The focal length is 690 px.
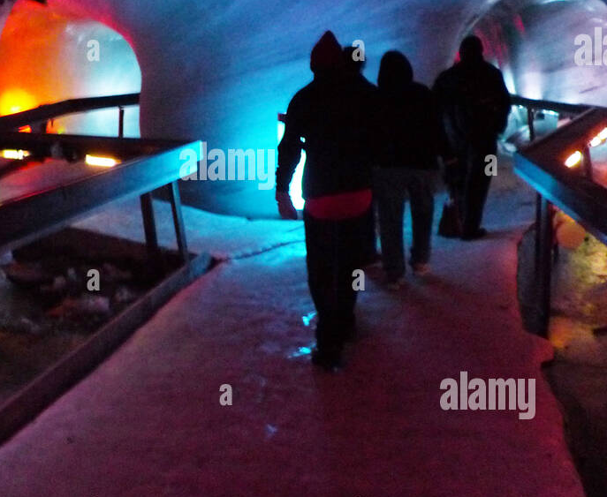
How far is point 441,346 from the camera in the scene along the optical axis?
3.87 m

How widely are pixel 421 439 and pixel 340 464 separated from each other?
0.39 metres

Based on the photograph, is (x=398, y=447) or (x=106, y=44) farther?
(x=106, y=44)

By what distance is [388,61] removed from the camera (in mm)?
4575

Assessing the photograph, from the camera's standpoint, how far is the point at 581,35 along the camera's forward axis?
1530cm

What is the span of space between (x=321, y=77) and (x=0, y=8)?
320 centimetres

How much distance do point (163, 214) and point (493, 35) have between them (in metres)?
13.5

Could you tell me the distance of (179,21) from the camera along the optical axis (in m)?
8.40

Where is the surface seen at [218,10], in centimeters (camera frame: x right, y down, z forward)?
(-101, -284, 805)

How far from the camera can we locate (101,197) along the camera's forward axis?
399 cm

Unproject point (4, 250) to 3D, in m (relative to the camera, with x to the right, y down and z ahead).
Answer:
(-1.34, 0.01, 3.00)

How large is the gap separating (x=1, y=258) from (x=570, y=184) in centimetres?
470

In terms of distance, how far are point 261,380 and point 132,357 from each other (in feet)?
2.44

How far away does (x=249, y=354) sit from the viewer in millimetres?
3751

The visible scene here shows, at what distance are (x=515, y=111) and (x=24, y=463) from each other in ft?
55.5

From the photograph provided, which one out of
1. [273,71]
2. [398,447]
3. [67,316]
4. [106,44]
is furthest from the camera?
[106,44]

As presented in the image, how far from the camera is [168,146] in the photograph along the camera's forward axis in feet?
17.0

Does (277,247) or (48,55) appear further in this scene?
(48,55)

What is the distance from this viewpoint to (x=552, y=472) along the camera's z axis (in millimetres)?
2700

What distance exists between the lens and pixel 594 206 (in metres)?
3.12

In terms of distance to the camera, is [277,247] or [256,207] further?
[256,207]

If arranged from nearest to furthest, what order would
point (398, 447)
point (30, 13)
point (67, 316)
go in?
1. point (398, 447)
2. point (67, 316)
3. point (30, 13)

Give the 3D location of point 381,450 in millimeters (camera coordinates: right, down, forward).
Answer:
(297, 796, 2851)
